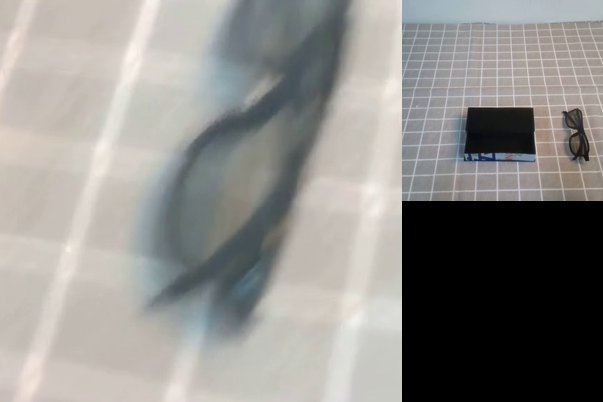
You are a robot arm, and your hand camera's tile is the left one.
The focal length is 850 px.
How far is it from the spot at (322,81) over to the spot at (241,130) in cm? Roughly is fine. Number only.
4
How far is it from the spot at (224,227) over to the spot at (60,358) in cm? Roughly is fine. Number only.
7
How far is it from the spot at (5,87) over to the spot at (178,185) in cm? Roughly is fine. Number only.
8
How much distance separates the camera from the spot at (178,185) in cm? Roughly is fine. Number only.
31
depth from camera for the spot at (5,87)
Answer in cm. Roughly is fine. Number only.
33
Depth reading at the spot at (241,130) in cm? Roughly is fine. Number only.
32
